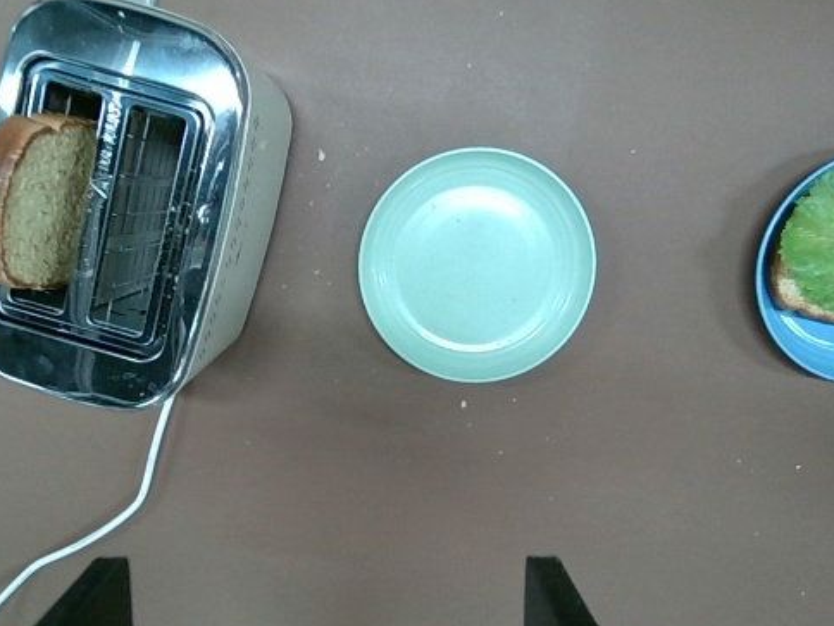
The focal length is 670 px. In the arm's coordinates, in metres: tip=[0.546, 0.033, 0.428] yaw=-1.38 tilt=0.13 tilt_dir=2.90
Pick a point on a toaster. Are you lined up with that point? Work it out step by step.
Toaster: pixel (192, 125)
Going straight down, the gripper lands at: (387, 287)
Gap right in the picture ≈ -0.108 m
Gap up in the picture ≈ 0.127 m
Picture right, in the arm's axes = (cos(yaw), sin(yaw)) = (cos(-1.38), sin(-1.38)) = (0.190, -0.982)
Picture up, in the arm's axes = (-sin(yaw), cos(yaw)) = (0.982, 0.190)
Move = gap right × picture right + gap up × picture up = -0.108 × (0.190, -0.982) + 0.127 × (0.982, 0.190) = (0.104, 0.130) m
Goal = tip + move = (0.546, 0.033) + (0.104, 0.130) = (0.650, 0.163) m
Distance to move = √(0.104² + 0.130²) = 0.166 m
Lined up (within 0.02 m)? 0.166 ≥ 0.02, so no
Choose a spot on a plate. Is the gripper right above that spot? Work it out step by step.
Plate: pixel (476, 250)
Going straight down, the gripper lands at: (387, 287)
Gap right in the picture ≈ 0.077 m
Gap up in the picture ≈ 0.030 m
Picture right, in the arm's axes = (cos(yaw), sin(yaw)) = (cos(-1.38), sin(-1.38)) = (0.190, -0.982)
Picture up, in the arm's axes = (-sin(yaw), cos(yaw)) = (0.982, 0.190)
Move = gap right × picture right + gap up × picture up = 0.077 × (0.190, -0.982) + 0.030 × (0.982, 0.190) = (0.044, -0.070) m
Goal = tip + move = (0.546, 0.033) + (0.044, -0.070) = (0.590, -0.037) m
Distance to move = √(0.044² + (-0.070)²) = 0.083 m
Lined up (within 0.02 m)? 0.083 ≥ 0.02, so no
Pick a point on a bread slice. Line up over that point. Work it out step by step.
Bread slice: pixel (40, 159)
Going straight down, the gripper lands at: (387, 287)
Gap right in the picture ≈ -0.189 m
Gap up in the picture ≈ 0.109 m
Picture right, in the arm's axes = (cos(yaw), sin(yaw)) = (cos(-1.38), sin(-1.38)) = (0.190, -0.982)
Picture up, in the arm's axes = (-sin(yaw), cos(yaw)) = (0.982, 0.190)
Move = gap right × picture right + gap up × picture up = -0.189 × (0.190, -0.982) + 0.109 × (0.982, 0.190) = (0.071, 0.206) m
Goal = tip + move = (0.546, 0.033) + (0.071, 0.206) = (0.617, 0.239) m
Distance to move = √(0.071² + 0.206²) = 0.218 m
Lined up before the move (within 0.02 m)? 0.218 ≥ 0.02, so no
